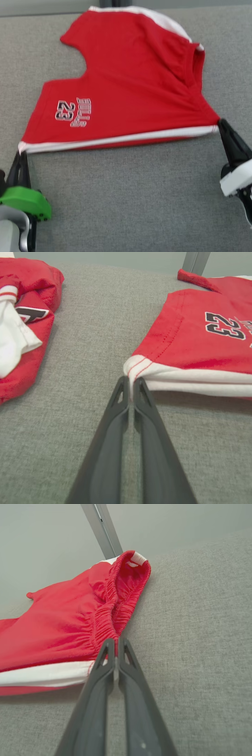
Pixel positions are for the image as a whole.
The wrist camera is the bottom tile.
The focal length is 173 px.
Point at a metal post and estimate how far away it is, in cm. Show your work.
Location: (102, 528)
Edges: (93, 532), (113, 523)
Span in pixels = √((113 - 93)² + (532 - 523)²) = 22 px
Real span ≈ 7.0 cm
Distance from the camera = focal length × real span / span in pixels = 173 × 7.0 / 22 = 55.0 cm
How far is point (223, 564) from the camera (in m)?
0.20
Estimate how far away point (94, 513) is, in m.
0.54
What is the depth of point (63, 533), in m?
0.60
